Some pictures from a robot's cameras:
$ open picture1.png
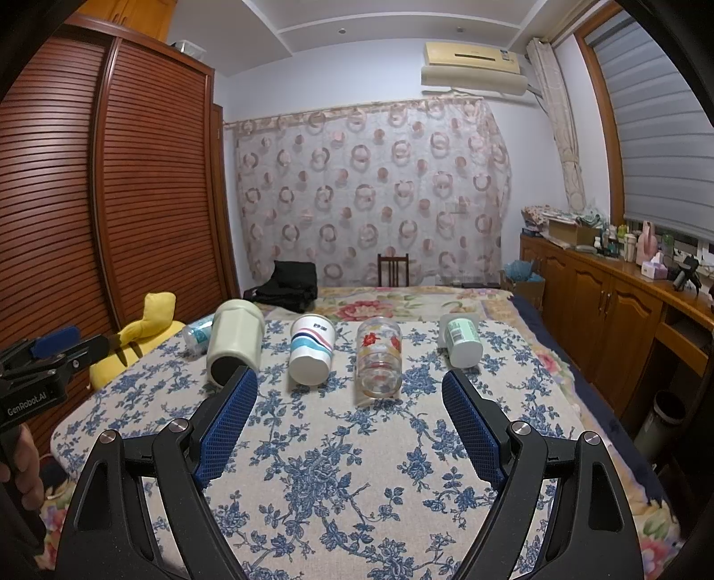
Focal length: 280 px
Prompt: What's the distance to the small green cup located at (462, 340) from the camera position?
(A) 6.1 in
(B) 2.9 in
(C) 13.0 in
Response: C

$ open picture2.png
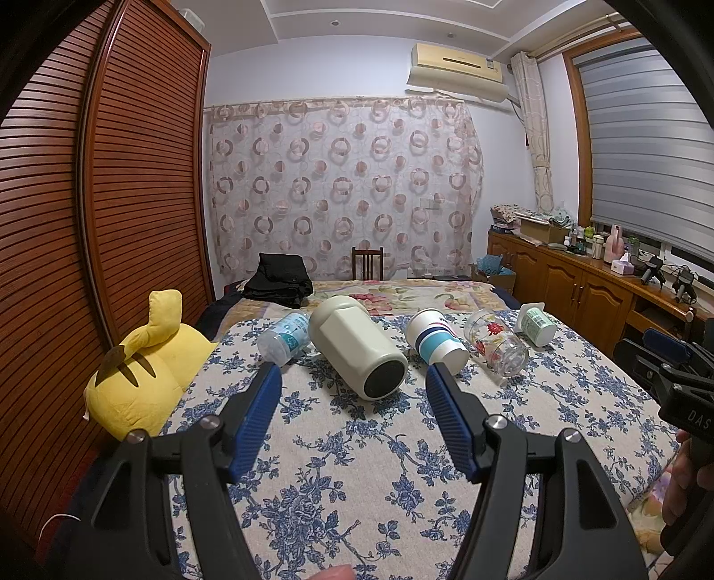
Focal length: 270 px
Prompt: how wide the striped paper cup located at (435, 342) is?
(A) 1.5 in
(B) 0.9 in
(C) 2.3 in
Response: C

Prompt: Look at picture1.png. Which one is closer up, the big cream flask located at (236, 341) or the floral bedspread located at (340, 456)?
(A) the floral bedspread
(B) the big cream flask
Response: A

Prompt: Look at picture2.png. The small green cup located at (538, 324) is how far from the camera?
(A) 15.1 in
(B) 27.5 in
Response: A

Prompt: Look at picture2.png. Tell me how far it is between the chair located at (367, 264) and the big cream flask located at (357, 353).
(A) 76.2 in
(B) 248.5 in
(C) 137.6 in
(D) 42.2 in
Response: A

